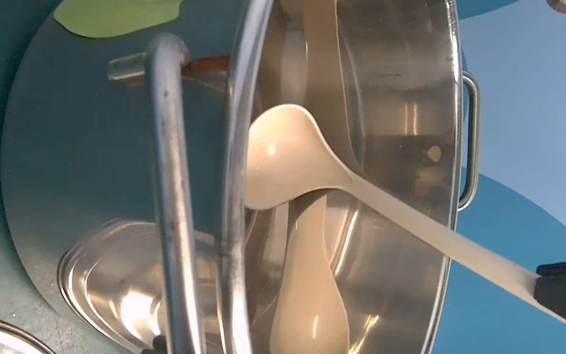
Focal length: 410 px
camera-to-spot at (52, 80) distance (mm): 174
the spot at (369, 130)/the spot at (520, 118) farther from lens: spot at (520, 118)
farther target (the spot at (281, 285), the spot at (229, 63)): spot at (281, 285)
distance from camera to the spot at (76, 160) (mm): 160
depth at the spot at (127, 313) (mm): 181
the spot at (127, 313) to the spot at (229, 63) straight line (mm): 130
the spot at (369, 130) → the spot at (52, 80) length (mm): 226
